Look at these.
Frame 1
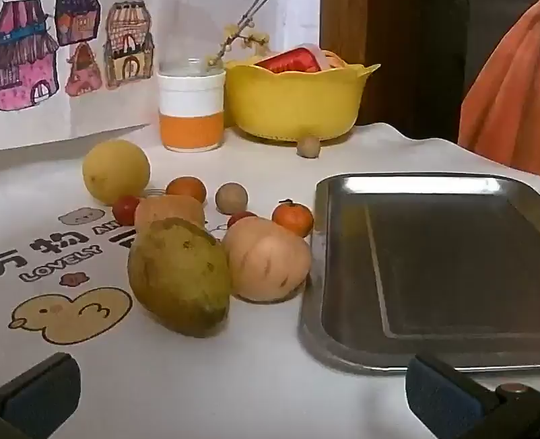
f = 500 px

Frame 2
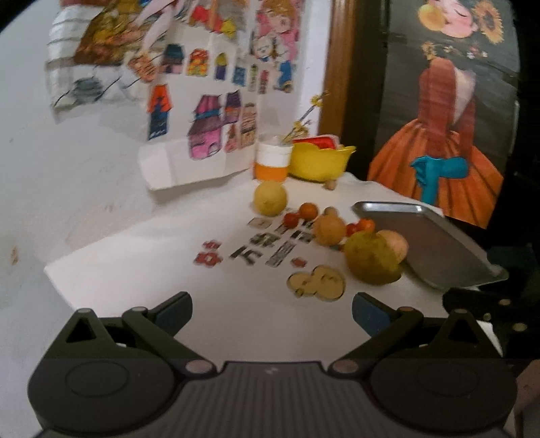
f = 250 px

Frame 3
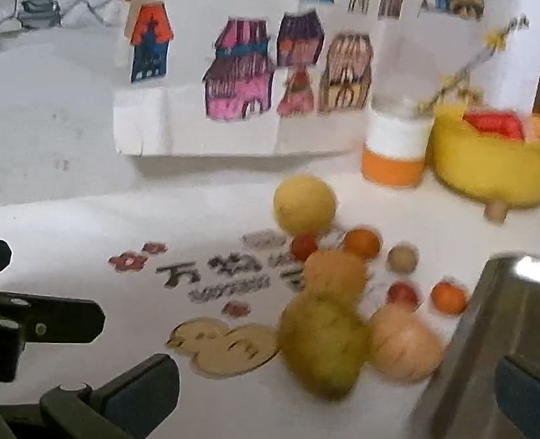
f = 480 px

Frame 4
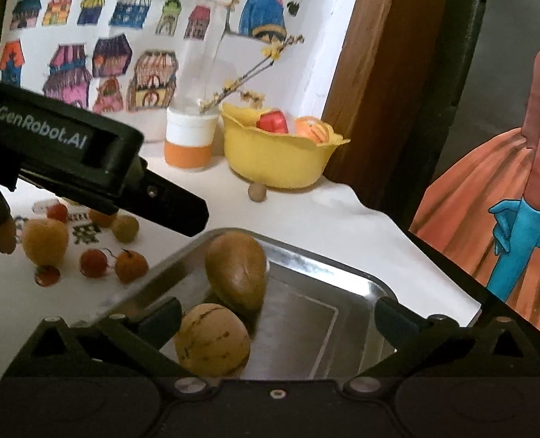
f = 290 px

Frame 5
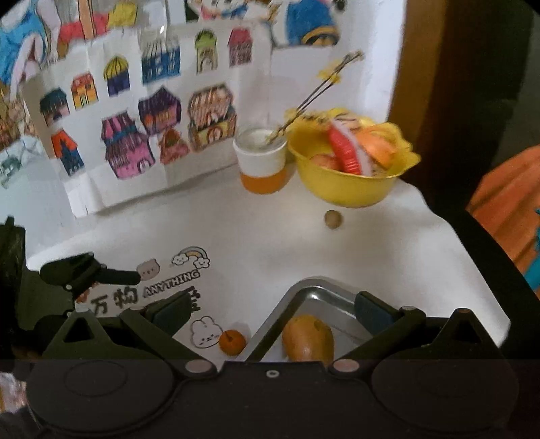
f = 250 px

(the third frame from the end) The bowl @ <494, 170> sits 53.5 centimetres from the camera.
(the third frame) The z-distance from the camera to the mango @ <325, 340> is 25.4 centimetres.
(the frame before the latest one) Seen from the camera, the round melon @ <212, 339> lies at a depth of 15.6 centimetres.
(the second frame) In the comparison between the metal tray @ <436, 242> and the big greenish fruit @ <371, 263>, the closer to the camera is the big greenish fruit.
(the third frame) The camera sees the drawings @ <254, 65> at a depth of 50.3 centimetres.
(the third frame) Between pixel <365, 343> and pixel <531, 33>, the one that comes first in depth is pixel <365, 343>.
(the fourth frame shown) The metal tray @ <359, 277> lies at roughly 27.9 centimetres from the camera.
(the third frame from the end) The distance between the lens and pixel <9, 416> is 7.6 centimetres.
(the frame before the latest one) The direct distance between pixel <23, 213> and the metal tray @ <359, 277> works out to 37.9 centimetres.
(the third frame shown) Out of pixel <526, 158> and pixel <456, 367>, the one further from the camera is pixel <526, 158>.
